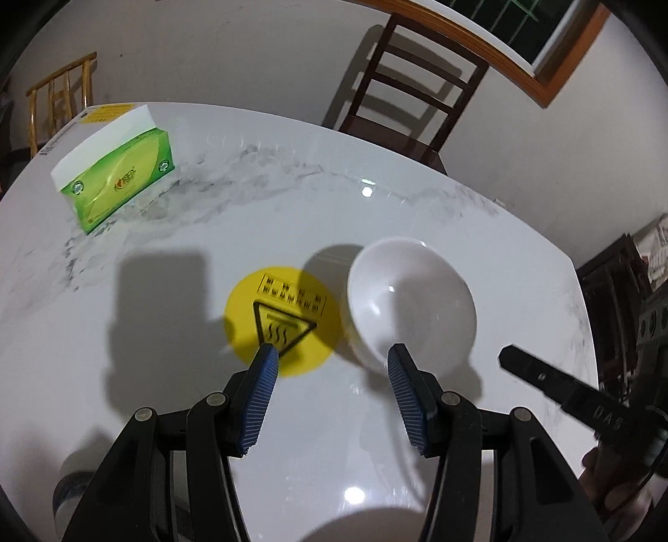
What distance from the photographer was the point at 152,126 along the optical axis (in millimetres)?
196

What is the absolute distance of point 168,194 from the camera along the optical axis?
0.780ft

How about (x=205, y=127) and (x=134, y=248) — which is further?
(x=205, y=127)

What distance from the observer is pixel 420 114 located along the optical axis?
81.7 cm

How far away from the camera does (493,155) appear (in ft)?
2.922

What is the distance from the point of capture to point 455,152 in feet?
3.032

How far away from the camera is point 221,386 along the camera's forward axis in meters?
0.168

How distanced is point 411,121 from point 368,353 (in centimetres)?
97.6

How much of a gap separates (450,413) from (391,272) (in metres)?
0.173

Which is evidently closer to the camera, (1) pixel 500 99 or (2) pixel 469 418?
(2) pixel 469 418

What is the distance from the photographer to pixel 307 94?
2.584 ft

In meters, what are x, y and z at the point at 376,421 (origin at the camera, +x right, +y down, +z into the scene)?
(0.036, 0.125, 0.187)

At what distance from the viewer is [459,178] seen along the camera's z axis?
3.367 feet

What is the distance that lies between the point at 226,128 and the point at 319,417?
1.273 ft

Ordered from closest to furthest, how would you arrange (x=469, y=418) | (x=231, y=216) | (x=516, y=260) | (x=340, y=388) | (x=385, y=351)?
(x=469, y=418) → (x=340, y=388) → (x=385, y=351) → (x=231, y=216) → (x=516, y=260)

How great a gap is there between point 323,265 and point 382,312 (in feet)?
0.236

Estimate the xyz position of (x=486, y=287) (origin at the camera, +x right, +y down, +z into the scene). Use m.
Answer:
(0.207, 0.020, 0.307)
